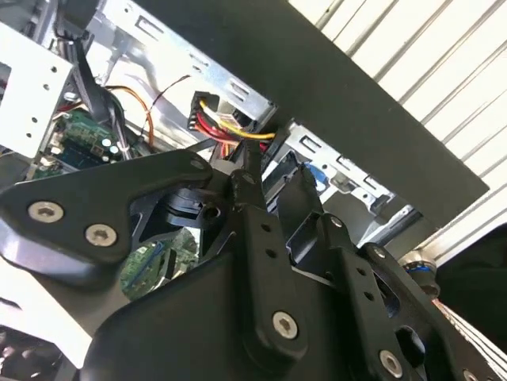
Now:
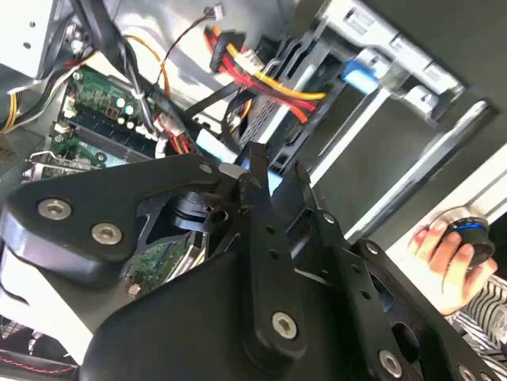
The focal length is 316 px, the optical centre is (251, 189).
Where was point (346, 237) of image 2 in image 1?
hidden
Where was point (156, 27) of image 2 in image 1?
[145, 77]
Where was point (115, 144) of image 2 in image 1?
hidden
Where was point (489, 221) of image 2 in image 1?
[437, 265]
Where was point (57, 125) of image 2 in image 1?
[43, 158]
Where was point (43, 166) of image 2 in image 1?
hidden
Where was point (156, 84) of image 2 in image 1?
[141, 136]
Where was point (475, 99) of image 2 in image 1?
[403, 203]
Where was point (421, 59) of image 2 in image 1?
[360, 173]
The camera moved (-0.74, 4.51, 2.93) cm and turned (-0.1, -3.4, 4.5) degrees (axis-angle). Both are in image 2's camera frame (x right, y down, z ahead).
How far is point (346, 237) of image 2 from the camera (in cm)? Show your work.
Same point in image 1: hidden, so can't triangulate
Depth by eye ≈ 20.4 cm
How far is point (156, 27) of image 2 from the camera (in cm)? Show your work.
Same point in image 1: (145, 77)
Lens distortion: small
With the camera's turn undone = (145, 77) rotated by (0.1, 3.4, -4.5) degrees = (157, 86)
Shift in y = 86 − 27 = 59 px
Pixels from centre = 86 − 189 = -103 px
Depth = (focal length × move down − pixels from centre × move ahead) ÷ shift = (316 × 4.51 − (-103) × 2.93) ÷ 59 = (1425.16 − (-301.79)) ÷ 59 = 1726.95 ÷ 59 = 29.3 cm
